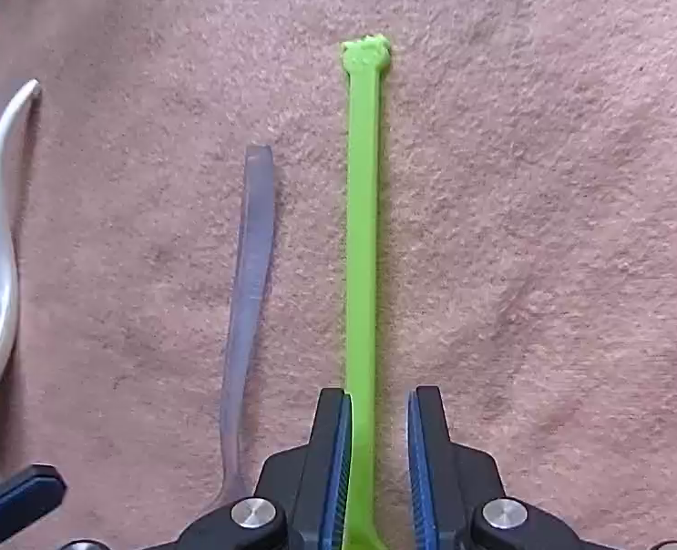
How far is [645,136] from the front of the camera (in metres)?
0.110

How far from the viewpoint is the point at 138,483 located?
18.6cm

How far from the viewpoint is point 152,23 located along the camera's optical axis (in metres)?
0.198

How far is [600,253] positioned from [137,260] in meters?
0.149

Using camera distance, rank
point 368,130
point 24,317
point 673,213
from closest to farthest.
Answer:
point 673,213, point 368,130, point 24,317

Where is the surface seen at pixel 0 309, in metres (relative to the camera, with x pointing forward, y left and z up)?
(0.237, 0.164, -0.017)

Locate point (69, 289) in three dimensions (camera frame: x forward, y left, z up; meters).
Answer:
(0.211, 0.109, -0.006)

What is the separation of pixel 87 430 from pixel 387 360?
0.136 meters

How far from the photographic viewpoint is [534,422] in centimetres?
12.0

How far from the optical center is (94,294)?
202mm

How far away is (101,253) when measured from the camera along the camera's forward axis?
20.1cm

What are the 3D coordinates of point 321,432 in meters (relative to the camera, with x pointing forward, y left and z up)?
(0.104, 0.003, -0.030)

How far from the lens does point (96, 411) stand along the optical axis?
0.656 feet

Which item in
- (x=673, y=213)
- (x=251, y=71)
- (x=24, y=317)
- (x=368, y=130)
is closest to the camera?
(x=673, y=213)

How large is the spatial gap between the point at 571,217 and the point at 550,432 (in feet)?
0.161

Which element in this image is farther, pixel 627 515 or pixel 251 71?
pixel 251 71

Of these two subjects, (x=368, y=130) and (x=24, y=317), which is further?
(x=24, y=317)

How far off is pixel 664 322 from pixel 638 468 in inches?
1.30

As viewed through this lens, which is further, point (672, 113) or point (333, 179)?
point (333, 179)

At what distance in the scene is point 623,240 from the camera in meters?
0.112

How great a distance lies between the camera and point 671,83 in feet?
0.349

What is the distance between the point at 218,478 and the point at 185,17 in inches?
6.33

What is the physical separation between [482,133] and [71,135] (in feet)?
0.584
